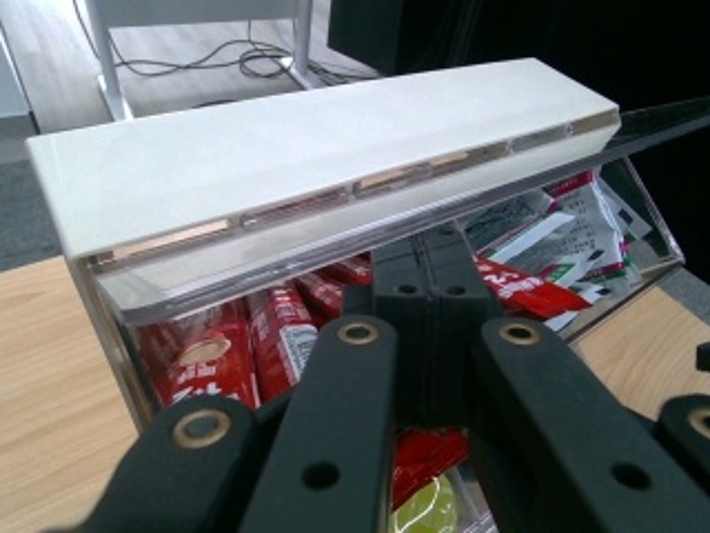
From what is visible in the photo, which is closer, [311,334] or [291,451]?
[291,451]

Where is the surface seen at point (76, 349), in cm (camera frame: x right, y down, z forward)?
(-22.0, 6.6, 39.1)

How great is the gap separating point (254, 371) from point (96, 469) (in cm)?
25.9

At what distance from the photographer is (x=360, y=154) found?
188mm

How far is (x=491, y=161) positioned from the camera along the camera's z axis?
0.700ft

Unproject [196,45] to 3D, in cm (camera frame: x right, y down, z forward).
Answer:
(-71.6, -100.0, 221.2)

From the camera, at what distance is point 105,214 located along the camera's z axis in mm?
145

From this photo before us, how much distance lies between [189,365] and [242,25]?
2641 mm

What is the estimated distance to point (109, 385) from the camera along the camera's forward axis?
37.4 centimetres

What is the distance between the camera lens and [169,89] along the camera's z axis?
192.5cm

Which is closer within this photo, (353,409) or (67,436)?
(353,409)

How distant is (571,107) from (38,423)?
1.314ft

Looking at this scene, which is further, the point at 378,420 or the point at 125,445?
the point at 125,445

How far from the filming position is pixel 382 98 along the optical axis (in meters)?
0.221

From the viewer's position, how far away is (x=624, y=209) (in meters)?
0.250

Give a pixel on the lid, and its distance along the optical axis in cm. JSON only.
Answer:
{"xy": [298, 145], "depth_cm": 18.5}

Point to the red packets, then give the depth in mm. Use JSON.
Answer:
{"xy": [242, 356], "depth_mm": 150}

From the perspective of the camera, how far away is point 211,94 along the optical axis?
1.951 metres

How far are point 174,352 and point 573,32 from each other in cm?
137.7
